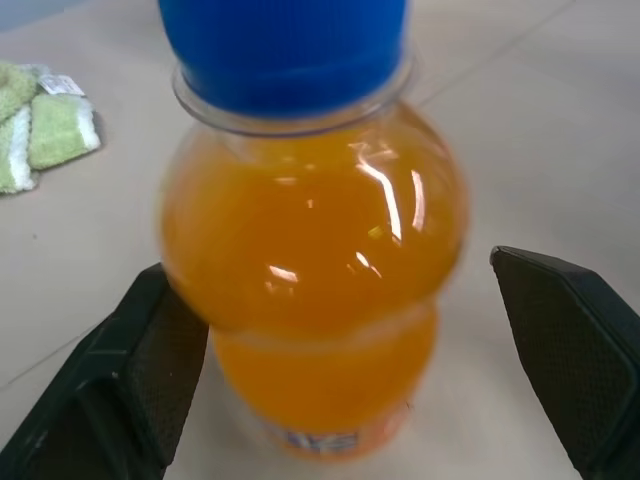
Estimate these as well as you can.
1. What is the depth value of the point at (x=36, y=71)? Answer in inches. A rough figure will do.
approx. 12 inches
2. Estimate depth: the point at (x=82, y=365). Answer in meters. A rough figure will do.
approx. 0.06 meters
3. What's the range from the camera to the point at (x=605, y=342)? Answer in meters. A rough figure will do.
approx. 0.06 meters
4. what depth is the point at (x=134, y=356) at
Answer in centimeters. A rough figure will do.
approx. 6 centimeters
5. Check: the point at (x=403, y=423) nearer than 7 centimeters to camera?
no
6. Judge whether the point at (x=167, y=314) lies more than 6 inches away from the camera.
no
